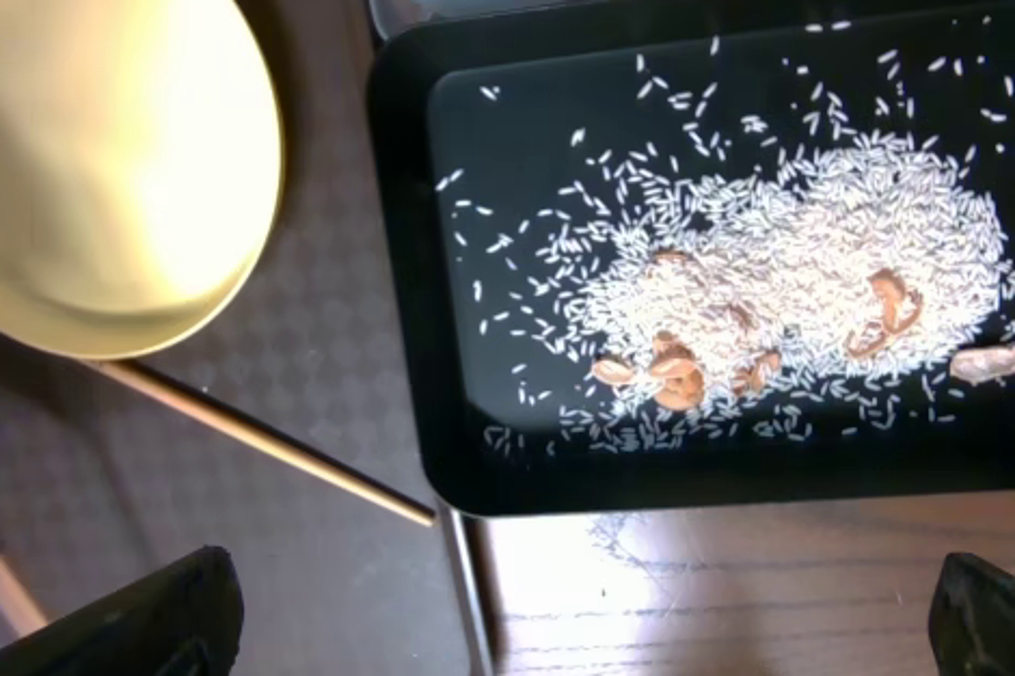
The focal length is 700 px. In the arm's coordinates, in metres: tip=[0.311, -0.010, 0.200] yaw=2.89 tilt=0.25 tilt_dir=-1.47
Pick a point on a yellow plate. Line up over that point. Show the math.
Yellow plate: at (78, 165)
Going straight down, the gripper lands at: (623, 345)
Gap right in the image ~ -0.239 m
Gap up in the image ~ 0.075 m
Image right, in the arm's axes = (cos(yaw), sin(yaw)) = (cos(2.89), sin(2.89)) = (-0.969, 0.249)
Image up, in the arm's axes = (-sin(yaw), cos(yaw)) = (-0.249, -0.969)
Move = gap right * image right + gap up * image up = -0.239 * (-0.969, 0.249) + 0.075 * (-0.249, -0.969) = (0.213, -0.132) m
New position = tip + move = (0.311, -0.010) + (0.213, -0.132) = (0.524, -0.142) m
Distance to move = sqrt(0.213**2 + (-0.132)**2) = 0.251 m
Already lined up (within 0.02 m)? 0.251 >= 0.02, so no
